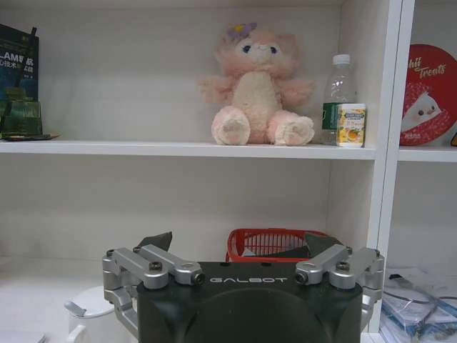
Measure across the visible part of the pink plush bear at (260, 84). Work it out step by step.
Actual size ≈ 23.4 cm
Opposite edges: (201, 86), (310, 83)
Apparent size = √((310 − 201)² + (86 − 83)²) = 109 px
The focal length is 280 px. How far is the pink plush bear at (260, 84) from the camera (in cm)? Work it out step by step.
Depth = focal length × actual size / apparent size = 280 × 23.4 / 109 = 60.1 cm
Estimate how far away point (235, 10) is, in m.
0.67
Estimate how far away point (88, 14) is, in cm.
68.9
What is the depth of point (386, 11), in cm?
44.5
